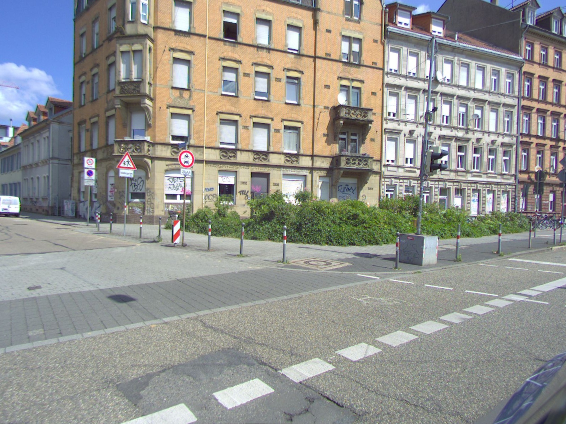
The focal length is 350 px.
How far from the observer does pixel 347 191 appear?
26799mm

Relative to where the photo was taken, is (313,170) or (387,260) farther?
(313,170)

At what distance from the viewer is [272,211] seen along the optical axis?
14848mm

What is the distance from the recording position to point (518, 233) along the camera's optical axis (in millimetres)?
21933

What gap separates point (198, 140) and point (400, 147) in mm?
16111

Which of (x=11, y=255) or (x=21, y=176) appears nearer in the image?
(x=11, y=255)

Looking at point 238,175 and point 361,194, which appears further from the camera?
point 361,194

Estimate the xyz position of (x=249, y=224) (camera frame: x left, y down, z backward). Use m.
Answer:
(1.54, 0.54, -16.19)

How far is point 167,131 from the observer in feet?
69.5

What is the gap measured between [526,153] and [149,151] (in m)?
33.9

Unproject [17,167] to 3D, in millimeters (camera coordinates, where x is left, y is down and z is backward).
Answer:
(31008, -5038, -38780)

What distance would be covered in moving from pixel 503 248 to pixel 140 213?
18.6 meters

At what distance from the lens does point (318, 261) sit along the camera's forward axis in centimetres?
940

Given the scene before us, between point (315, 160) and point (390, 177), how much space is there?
274 inches

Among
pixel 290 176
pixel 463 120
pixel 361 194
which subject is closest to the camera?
pixel 290 176

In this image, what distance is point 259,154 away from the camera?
938 inches

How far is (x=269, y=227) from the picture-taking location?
1416cm

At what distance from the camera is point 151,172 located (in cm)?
2095

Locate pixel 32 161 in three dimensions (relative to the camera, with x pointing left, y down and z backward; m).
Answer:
(25.40, -4.95, -33.73)

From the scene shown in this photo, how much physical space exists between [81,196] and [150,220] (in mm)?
9256

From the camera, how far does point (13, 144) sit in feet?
142

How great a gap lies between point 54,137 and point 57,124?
126 cm

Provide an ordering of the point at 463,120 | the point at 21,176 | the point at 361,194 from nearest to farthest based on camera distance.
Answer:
the point at 361,194, the point at 463,120, the point at 21,176
